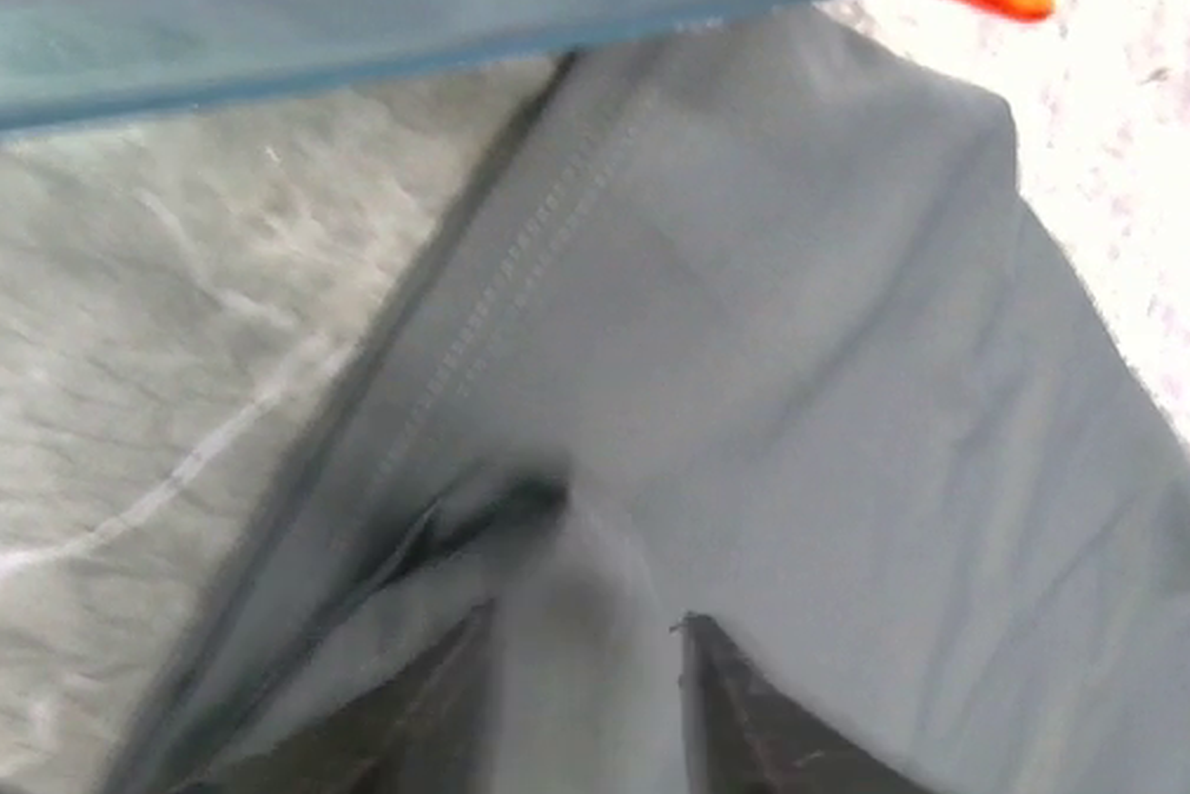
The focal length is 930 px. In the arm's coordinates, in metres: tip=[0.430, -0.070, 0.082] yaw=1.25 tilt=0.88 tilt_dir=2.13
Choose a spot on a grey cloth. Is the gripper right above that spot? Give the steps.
Grey cloth: pixel (755, 288)
Where the gripper would land: (416, 538)
Offset right in the image ≈ 0.095 m
Offset up in the image ≈ 0.054 m
Image right, in the arm's axes = (cos(yaw), sin(yaw)) = (cos(1.25), sin(1.25)) = (0.315, 0.949)
Image up, in the arm's axes = (-sin(yaw), cos(yaw)) = (-0.949, 0.315)
Move = offset right × image right + offset up × image up = 0.095 × (0.315, 0.949) + 0.054 × (-0.949, 0.315) = (-0.021, 0.107) m
Goal = tip + move = (0.430, -0.070) + (-0.021, 0.107) = (0.409, 0.037) m
Distance to move = √((-0.021)² + 0.107²) = 0.109 m
Lined up (within 0.02 m)? 0.109 ≥ 0.02, so no
